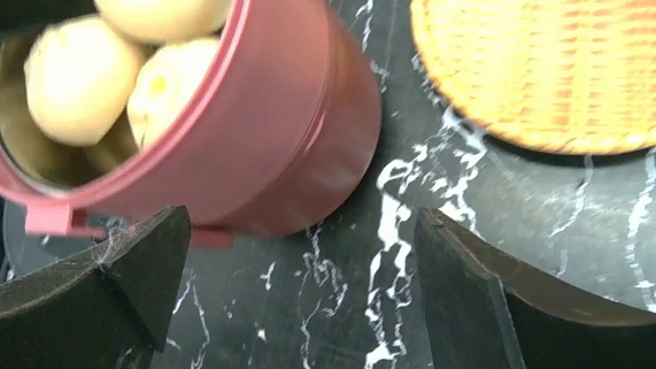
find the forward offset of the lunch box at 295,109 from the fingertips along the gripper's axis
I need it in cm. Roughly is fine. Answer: ~6 cm
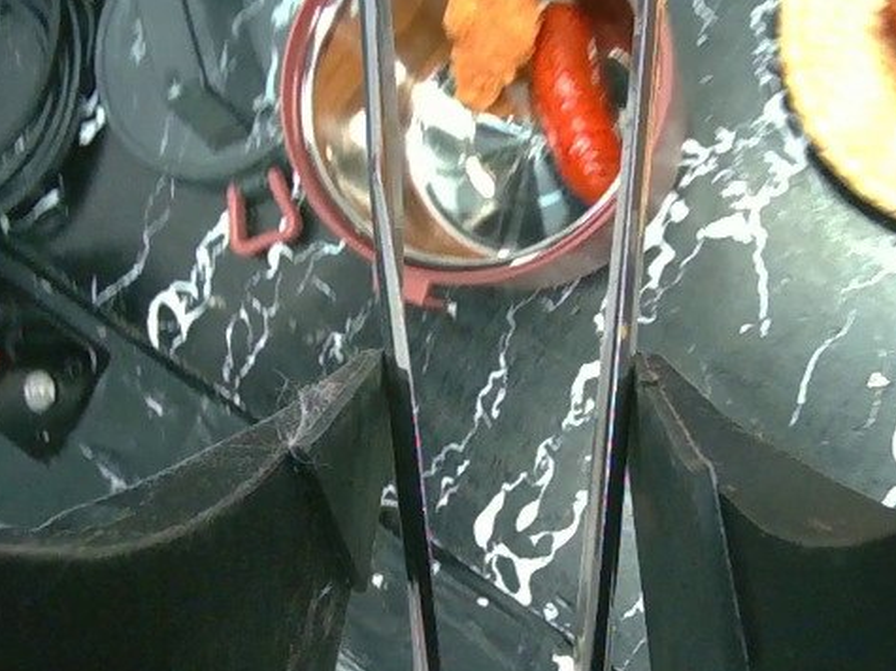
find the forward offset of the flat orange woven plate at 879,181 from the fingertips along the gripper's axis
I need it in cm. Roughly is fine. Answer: ~15 cm
